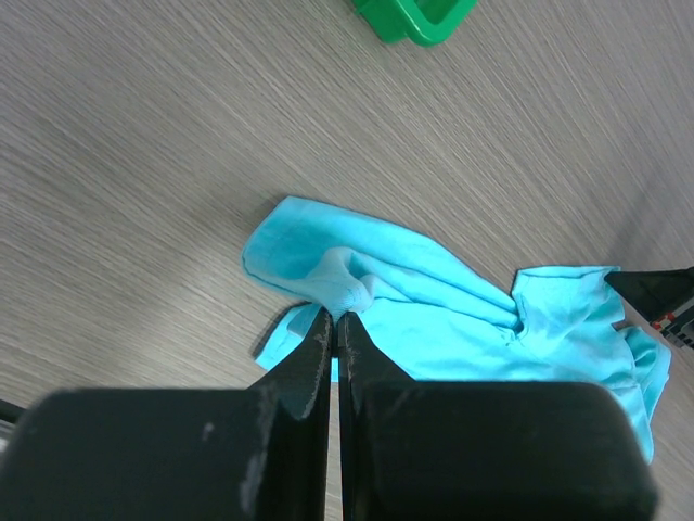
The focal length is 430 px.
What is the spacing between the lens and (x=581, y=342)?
0.472 metres

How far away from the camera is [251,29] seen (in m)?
0.287

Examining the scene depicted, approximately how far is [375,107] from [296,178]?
0.284 ft

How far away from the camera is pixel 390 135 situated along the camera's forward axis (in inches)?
13.57

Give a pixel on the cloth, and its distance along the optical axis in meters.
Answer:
(434, 315), 0.375 meters

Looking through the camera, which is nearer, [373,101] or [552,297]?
[373,101]

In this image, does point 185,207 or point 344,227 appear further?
point 344,227

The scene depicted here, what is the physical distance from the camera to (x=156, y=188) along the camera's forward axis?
10.87 inches

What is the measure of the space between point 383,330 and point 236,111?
0.662 ft

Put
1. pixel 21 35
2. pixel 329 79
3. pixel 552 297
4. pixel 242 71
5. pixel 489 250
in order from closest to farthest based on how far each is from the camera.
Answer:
pixel 21 35, pixel 242 71, pixel 329 79, pixel 489 250, pixel 552 297

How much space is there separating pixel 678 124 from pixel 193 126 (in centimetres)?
55.9

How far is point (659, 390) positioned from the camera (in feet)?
1.718

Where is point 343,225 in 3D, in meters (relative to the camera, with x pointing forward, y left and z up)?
(0.327, 0.004, 0.029)

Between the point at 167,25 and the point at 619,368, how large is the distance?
0.554 meters

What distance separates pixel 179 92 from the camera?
27.3 centimetres

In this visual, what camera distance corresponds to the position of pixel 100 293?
0.272 m

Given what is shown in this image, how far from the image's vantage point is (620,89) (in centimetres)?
45.7

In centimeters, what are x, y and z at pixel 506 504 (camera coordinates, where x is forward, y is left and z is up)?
(2.9, -1.1, -1.6)
